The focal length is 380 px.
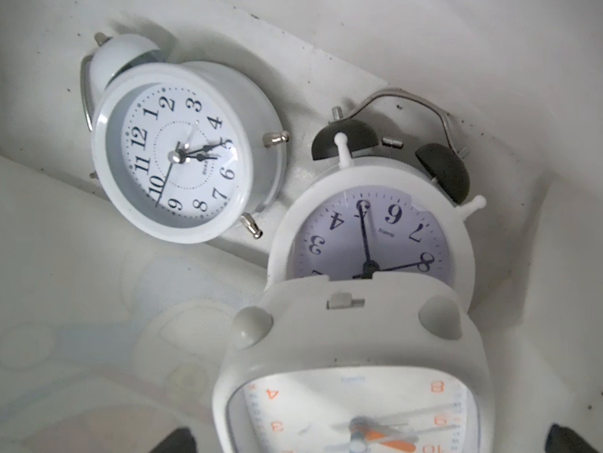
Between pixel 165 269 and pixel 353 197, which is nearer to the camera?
pixel 353 197

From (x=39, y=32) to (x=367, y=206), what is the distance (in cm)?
19.8

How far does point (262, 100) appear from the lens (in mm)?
212

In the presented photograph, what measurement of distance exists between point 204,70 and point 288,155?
0.187 feet

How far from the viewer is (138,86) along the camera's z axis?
0.199 meters

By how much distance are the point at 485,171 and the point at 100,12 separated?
22.4cm

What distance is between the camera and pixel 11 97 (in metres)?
0.254

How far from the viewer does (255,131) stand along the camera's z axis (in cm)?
19.8

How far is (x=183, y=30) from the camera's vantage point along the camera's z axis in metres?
0.226

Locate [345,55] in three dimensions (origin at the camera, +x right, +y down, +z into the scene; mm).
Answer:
(25, -86, 205)

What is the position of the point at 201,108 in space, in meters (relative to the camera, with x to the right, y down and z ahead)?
(-0.045, -0.053, 0.199)

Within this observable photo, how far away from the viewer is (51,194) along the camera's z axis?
0.268 metres

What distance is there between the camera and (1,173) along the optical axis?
265mm

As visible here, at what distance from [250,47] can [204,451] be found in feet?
0.628

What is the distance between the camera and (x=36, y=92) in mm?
250

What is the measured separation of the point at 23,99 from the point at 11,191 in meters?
0.049

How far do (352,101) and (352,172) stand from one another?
0.060 m

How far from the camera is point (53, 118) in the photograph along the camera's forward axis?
0.833 ft

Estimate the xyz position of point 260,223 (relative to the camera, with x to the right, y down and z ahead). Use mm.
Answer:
(-21, -1, 236)

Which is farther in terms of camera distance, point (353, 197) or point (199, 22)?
point (199, 22)

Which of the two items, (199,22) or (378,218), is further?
(199,22)
